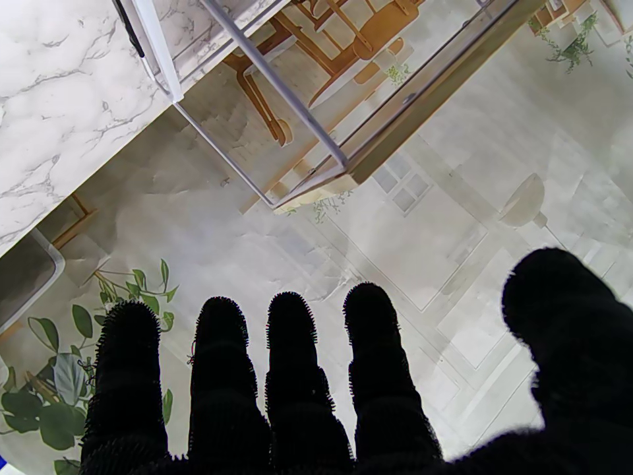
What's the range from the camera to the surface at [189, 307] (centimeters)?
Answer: Around 61.2 centimeters.
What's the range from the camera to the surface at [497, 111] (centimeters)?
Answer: Around 79.6 centimeters.
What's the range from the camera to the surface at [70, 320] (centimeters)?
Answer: Around 59.0 centimeters.
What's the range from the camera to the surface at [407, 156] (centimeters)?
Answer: Around 73.1 centimeters.
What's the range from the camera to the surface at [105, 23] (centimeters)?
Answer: Around 24.5 centimeters.
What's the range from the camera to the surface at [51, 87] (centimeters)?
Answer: Around 25.5 centimeters.
